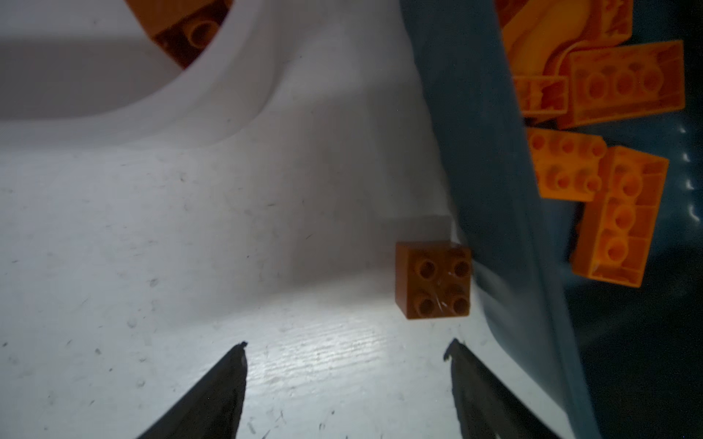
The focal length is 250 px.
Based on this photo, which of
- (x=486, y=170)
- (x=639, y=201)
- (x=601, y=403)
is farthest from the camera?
(x=639, y=201)

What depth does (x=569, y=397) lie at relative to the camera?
0.075 metres

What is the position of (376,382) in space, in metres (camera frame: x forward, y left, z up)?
(0.136, -0.014, -0.086)

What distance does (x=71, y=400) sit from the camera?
0.120 metres

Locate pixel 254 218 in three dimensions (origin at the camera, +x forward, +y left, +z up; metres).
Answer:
(0.123, 0.048, -0.002)

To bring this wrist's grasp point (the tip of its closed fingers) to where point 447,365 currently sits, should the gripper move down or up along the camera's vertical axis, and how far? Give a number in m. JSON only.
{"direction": "down", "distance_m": 0.029}

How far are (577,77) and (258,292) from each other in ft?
0.612

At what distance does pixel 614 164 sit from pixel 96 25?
0.250 metres

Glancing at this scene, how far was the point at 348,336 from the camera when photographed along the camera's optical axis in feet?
0.434

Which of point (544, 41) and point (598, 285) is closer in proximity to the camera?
point (544, 41)

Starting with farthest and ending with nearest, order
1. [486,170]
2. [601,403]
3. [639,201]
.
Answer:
[639,201]
[601,403]
[486,170]

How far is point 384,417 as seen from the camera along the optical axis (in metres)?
0.138

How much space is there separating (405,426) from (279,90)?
182mm

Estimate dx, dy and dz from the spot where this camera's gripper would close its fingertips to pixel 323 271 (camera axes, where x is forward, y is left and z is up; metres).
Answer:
(0.034, 0.013, 0.023)

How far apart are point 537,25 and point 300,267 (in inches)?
6.09

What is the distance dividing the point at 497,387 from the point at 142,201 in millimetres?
157

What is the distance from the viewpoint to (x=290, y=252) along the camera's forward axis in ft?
0.414

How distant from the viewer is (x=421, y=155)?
0.130 metres

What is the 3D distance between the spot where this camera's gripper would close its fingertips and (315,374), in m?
0.051

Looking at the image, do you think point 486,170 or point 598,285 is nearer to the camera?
point 486,170

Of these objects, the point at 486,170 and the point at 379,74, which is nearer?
the point at 486,170

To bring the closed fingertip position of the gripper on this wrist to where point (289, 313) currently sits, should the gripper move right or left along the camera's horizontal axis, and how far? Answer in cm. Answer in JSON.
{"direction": "left", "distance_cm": 3.1}

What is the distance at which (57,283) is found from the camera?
0.116 metres

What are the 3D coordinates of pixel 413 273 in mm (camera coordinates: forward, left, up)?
(114, -29, -25)

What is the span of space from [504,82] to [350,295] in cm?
10.6

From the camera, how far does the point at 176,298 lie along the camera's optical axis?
0.399 ft

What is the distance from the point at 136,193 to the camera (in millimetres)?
116
